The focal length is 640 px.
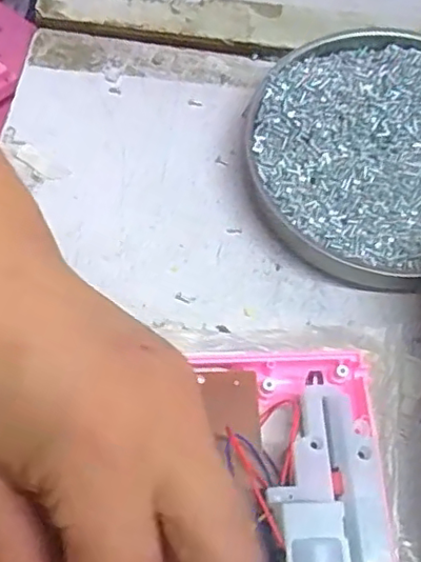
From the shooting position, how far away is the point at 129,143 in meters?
0.329

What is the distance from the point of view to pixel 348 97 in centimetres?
31.7

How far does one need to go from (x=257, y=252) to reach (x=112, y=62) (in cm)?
13.6

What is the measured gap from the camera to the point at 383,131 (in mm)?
315

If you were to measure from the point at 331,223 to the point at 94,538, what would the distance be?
0.615ft

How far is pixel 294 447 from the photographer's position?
21.5 centimetres

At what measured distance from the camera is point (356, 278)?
297mm

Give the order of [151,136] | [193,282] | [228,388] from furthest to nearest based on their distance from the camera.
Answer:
[151,136]
[193,282]
[228,388]

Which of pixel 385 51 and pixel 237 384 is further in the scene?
pixel 385 51

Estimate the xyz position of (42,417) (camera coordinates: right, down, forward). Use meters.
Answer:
(-0.040, 0.033, 0.150)

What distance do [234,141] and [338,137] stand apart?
0.053 meters

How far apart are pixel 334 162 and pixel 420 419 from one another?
12.5 cm

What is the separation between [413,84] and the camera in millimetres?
325

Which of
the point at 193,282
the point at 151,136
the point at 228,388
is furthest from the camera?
the point at 151,136

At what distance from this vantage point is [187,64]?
0.351 m

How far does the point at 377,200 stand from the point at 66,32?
0.634ft

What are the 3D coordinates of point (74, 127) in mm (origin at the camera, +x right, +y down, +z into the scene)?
(-70, -78, 332)

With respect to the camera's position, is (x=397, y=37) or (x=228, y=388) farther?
(x=397, y=37)

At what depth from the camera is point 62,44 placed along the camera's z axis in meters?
0.356

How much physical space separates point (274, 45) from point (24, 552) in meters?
0.283

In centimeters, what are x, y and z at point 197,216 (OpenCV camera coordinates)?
(-0.6, -3.1, 31.2)

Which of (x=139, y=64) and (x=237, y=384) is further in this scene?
(x=139, y=64)

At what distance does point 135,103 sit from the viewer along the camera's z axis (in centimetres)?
34.1
